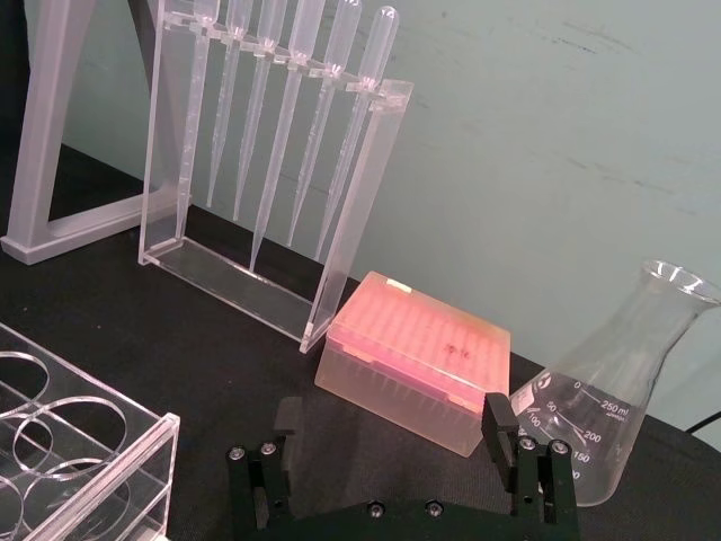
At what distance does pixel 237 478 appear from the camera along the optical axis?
132mm

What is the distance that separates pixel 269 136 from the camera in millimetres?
722

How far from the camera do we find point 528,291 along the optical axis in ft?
2.329

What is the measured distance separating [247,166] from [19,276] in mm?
165

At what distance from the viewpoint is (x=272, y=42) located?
10.38 inches

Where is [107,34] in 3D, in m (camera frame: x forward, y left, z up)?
(0.731, 0.420, 0.395)

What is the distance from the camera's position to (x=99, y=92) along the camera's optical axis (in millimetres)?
787

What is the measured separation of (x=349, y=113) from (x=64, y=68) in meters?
0.443

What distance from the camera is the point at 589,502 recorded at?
0.865 feet

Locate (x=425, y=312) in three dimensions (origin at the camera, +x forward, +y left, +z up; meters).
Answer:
(0.308, -0.045, -0.029)

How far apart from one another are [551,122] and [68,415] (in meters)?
0.615

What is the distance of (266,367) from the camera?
0.947ft

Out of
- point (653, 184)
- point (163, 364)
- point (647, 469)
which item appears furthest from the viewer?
point (653, 184)

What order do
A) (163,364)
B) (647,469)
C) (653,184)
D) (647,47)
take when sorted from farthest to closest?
(653,184), (647,47), (647,469), (163,364)

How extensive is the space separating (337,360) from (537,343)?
57.3 centimetres

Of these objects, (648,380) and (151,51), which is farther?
(151,51)

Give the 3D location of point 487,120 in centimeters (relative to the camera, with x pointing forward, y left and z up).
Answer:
(61.5, -17.7, 21.1)

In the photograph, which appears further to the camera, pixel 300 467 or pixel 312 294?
pixel 312 294

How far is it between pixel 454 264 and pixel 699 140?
35.4 cm

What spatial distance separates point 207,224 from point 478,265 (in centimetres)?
44.7

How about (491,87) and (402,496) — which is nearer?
(402,496)

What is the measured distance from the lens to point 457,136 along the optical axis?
0.635 meters

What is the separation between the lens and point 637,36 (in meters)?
0.529
